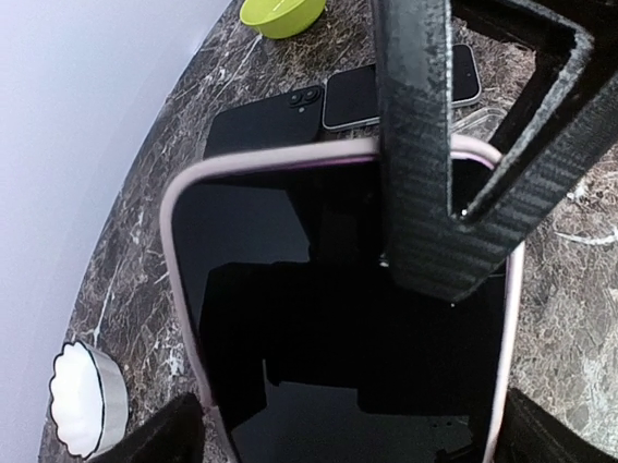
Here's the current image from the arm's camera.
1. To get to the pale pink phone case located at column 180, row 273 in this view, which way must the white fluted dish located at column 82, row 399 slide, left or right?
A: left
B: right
B: right
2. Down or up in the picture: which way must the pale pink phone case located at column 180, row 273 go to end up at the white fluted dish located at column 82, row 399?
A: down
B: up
A: down
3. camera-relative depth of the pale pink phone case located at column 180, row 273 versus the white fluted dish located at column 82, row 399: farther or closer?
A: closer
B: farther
A: closer
